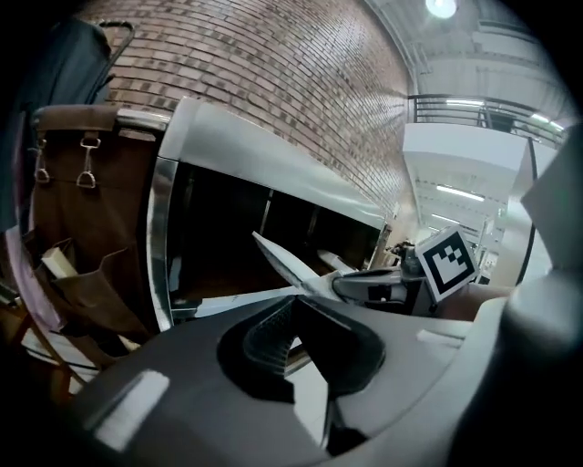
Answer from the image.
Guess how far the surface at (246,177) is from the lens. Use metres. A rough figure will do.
0.18 m
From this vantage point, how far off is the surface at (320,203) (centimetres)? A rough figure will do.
28 cm
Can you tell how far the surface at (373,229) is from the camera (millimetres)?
600 mm
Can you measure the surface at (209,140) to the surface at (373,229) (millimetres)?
683 mm
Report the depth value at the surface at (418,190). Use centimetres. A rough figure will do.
292 cm
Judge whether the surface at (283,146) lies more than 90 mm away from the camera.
yes
